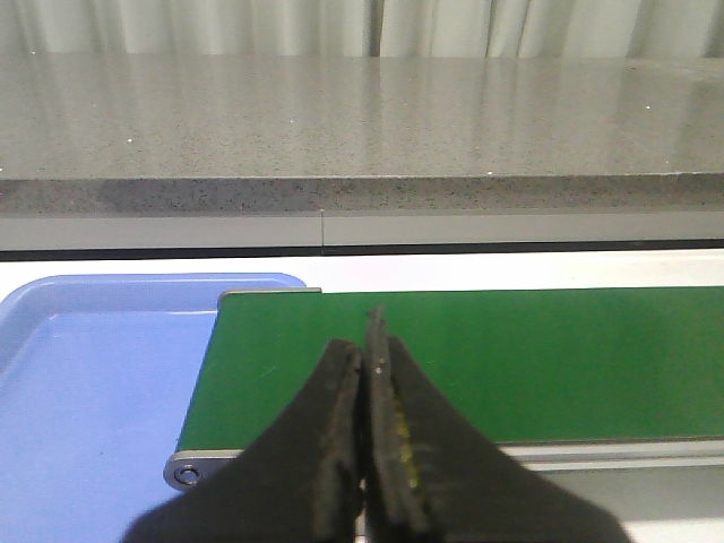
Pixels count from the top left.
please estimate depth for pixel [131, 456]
376 millimetres
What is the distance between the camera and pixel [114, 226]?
584 millimetres
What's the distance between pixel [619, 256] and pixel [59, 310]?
571 millimetres
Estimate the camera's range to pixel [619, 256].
618 millimetres
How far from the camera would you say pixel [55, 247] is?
593 millimetres
